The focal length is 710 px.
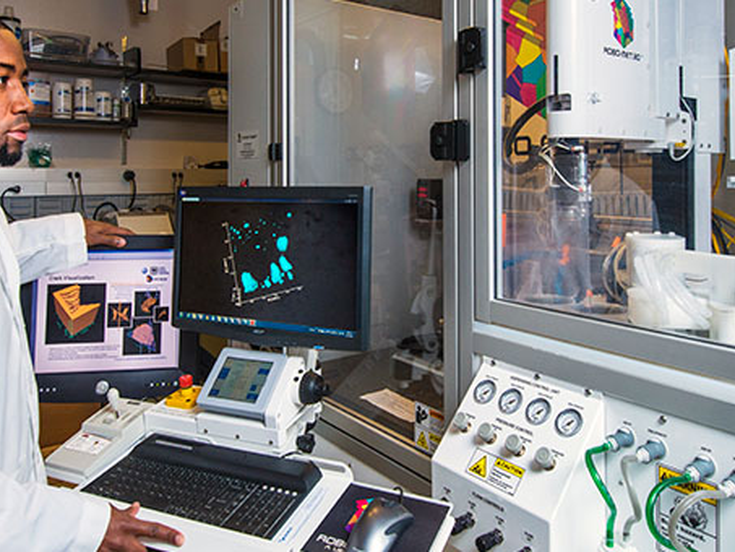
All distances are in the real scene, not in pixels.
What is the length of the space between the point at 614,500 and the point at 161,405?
3.03 feet

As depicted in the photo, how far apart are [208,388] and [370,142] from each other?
0.91m

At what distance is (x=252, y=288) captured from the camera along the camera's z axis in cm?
146

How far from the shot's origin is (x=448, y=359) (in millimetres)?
1484

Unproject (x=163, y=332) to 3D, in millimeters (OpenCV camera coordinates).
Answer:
(-476, 130, 1672)

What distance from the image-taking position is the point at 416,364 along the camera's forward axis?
176 centimetres

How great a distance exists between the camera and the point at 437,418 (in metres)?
1.53

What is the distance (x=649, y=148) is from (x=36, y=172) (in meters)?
3.55

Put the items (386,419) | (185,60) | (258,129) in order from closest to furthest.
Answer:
1. (386,419)
2. (258,129)
3. (185,60)

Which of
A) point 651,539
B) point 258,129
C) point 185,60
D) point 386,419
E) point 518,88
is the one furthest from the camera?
point 185,60

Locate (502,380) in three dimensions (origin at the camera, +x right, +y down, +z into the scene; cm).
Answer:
(25, 19, 131)

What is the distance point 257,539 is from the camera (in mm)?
1061

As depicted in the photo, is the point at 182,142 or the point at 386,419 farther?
the point at 182,142

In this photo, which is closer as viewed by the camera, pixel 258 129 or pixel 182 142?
pixel 258 129

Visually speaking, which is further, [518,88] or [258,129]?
[258,129]

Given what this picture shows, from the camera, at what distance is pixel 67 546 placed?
1.01 meters

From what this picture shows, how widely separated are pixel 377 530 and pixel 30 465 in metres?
0.65

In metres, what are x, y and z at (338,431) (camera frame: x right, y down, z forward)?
(-0.07, 0.40, 1.82)

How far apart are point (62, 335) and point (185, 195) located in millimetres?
438

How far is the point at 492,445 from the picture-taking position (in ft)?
3.99

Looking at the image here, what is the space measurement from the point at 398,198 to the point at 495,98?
62 centimetres

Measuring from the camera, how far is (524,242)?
1448 mm

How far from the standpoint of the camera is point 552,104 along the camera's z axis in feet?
4.24
